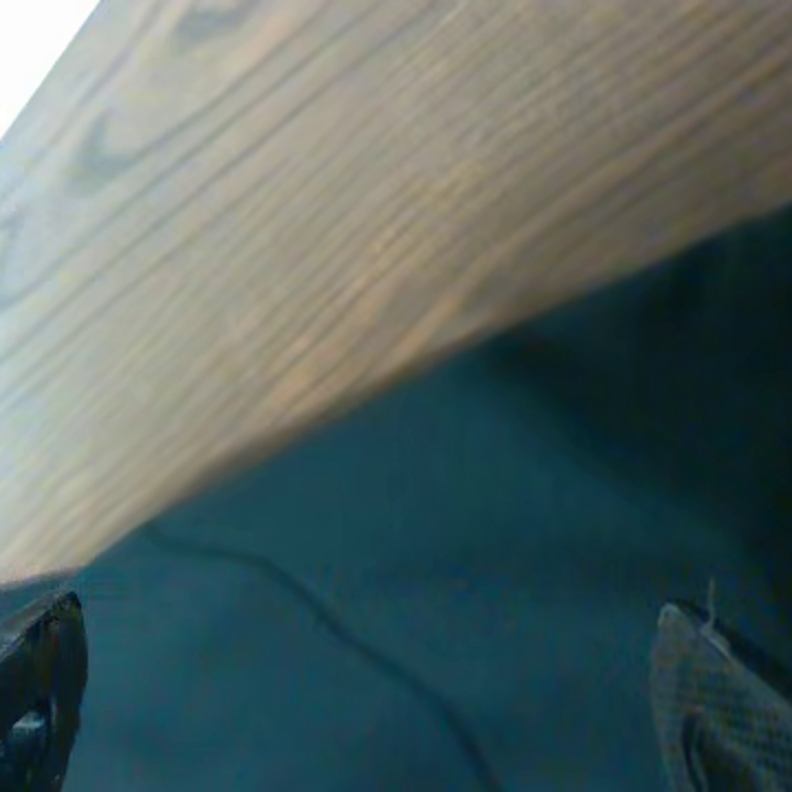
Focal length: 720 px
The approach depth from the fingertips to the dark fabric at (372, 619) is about 0.068 m.
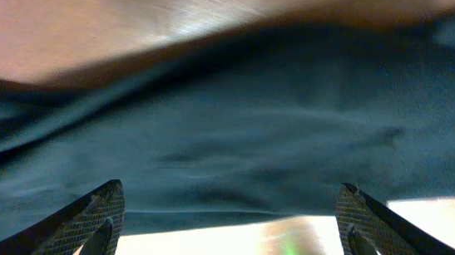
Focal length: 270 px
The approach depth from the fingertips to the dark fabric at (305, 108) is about 0.052 m.
